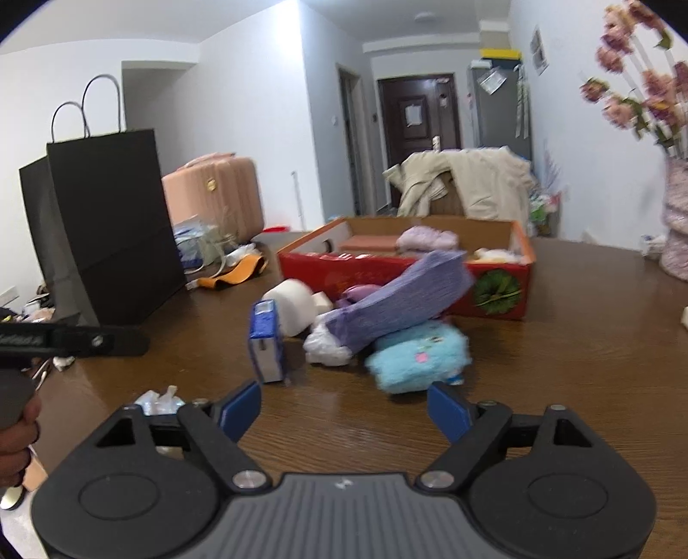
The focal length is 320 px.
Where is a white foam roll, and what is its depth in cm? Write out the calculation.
Position in the image: (292, 296)
Edges: (281, 283), (305, 328)
Apparent size = sqrt((305 - 281)^2 + (328 - 283)^2) = 51 px
Physical size: about 5.7 cm
Distance from the camera = focal length * physical size / apparent size = 320 * 5.7 / 51 = 35.8 cm
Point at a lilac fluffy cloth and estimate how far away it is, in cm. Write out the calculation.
Position in the image: (438, 280)
Edges: (338, 340), (464, 265)
Apparent size = sqrt((464 - 338)^2 + (340 - 265)^2) = 147 px
Physical size: about 12.8 cm
Distance from the camera = focal length * physical size / apparent size = 320 * 12.8 / 147 = 27.9 cm
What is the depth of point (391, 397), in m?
0.262
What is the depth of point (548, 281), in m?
0.417
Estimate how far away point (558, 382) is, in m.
0.238
